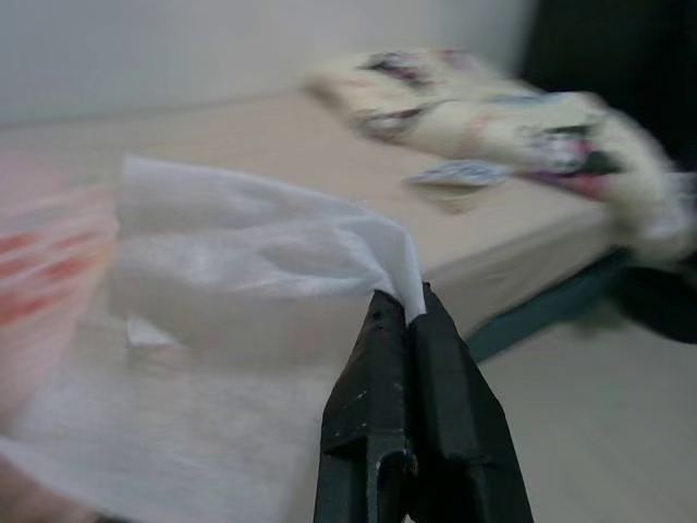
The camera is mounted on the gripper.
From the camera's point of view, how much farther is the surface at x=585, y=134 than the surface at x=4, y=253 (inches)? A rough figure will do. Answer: 21 inches
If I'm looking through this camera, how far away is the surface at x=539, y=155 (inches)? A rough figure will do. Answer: 39 inches
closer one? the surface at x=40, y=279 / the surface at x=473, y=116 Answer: the surface at x=40, y=279
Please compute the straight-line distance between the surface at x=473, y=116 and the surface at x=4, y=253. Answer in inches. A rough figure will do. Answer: 37 inches
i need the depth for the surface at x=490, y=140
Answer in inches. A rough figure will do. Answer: 41 inches
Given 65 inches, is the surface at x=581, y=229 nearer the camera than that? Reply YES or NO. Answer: YES
